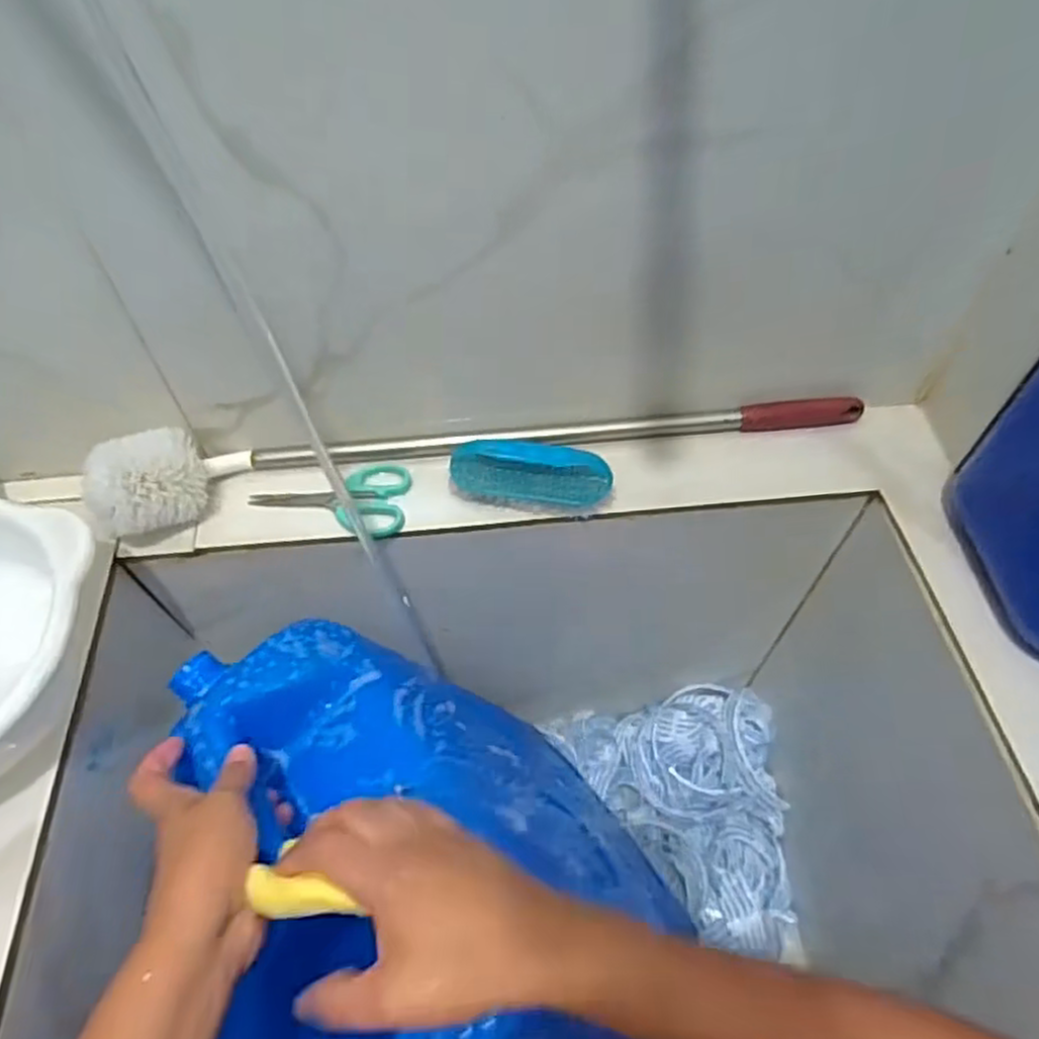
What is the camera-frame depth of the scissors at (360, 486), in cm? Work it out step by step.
Opposite edges: (249, 497), (405, 522)
True size across the view ≈ 12.1 cm
Size in pixels = √((405 - 249)² + (522 - 497)²) = 158 px
Focal length ≈ 730 px
Depth = focal length · true size / size in pixels = 730 · 12.1 / 158 = 55.9 cm
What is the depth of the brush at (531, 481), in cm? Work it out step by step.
Opposite edges: (449, 468), (613, 483)
True size across the view ≈ 12.5 cm
Size in pixels = √((613 - 449)² + (483 - 468)²) = 165 px
Depth = focal length · true size / size in pixels = 730 · 12.5 / 165 = 55.3 cm
